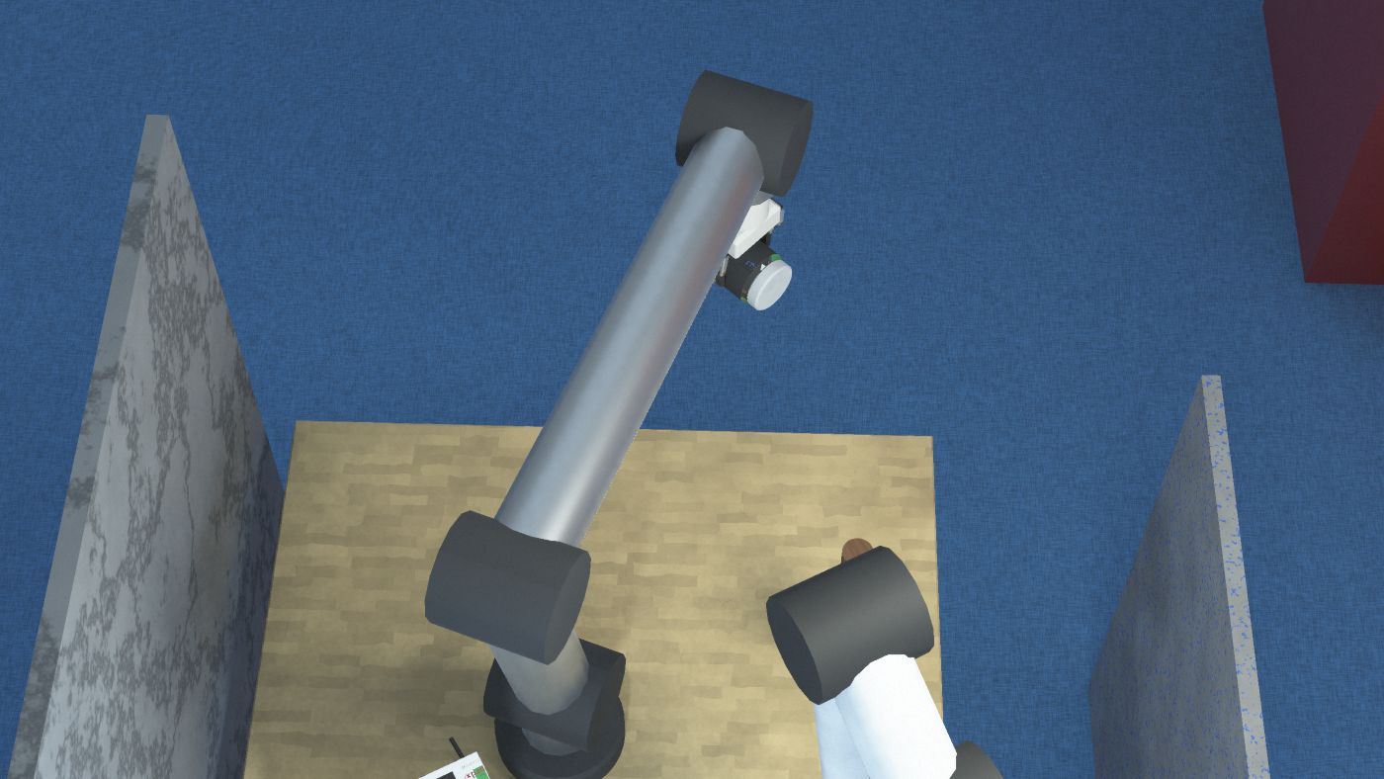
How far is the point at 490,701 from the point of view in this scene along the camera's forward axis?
2.09 metres

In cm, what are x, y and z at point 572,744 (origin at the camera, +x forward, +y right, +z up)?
(209.3, -11.4, -34.1)

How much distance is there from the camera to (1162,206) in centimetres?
340.5

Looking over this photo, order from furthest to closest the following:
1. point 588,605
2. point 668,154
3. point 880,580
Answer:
1. point 668,154
2. point 588,605
3. point 880,580

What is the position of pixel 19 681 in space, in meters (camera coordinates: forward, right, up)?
(2.960, -0.912, -0.396)

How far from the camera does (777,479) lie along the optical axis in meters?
2.38

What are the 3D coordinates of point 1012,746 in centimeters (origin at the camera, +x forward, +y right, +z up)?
(291.3, 42.8, -47.7)

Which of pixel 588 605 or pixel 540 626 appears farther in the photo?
pixel 588 605

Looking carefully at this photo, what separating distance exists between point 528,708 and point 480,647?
208 mm

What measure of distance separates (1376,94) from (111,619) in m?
1.91

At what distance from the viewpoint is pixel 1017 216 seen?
133.58 inches

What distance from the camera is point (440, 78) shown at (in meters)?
3.54

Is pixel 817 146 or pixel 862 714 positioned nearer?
pixel 862 714

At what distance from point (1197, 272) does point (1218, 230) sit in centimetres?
9.0

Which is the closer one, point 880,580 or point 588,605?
point 880,580

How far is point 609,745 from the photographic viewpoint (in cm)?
217.1

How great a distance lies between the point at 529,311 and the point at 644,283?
1329mm

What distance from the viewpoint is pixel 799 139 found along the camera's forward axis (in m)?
2.13

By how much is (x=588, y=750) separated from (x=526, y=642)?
34.3 cm

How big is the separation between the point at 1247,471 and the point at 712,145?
4.467 feet

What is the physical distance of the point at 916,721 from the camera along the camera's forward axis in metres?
1.75

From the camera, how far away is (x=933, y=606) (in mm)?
2295

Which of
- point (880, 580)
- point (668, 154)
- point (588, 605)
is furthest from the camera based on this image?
point (668, 154)
